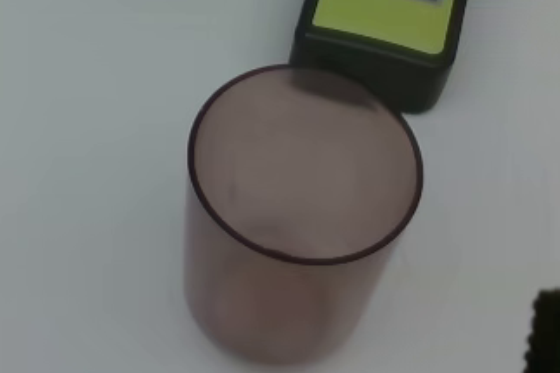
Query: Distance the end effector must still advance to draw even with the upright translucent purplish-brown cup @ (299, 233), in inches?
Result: approximately 9.2 inches
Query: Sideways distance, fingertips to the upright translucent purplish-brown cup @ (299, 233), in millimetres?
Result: right 54 millimetres
